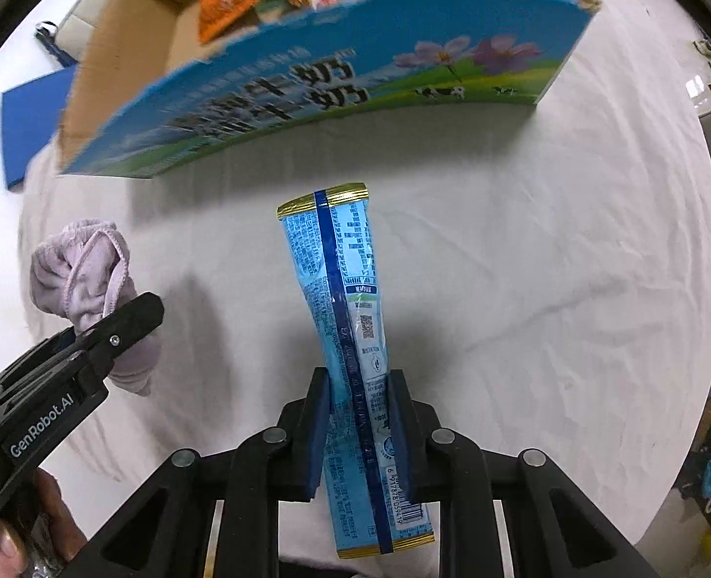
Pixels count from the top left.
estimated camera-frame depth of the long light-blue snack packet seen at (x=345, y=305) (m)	0.112
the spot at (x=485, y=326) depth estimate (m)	0.177
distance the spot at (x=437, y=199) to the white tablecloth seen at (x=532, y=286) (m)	0.080
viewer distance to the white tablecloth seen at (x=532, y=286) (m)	0.166
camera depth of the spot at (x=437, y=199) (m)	0.177
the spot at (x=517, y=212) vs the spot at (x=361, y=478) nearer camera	spot at (x=361, y=478)
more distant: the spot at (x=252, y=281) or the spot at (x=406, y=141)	spot at (x=252, y=281)
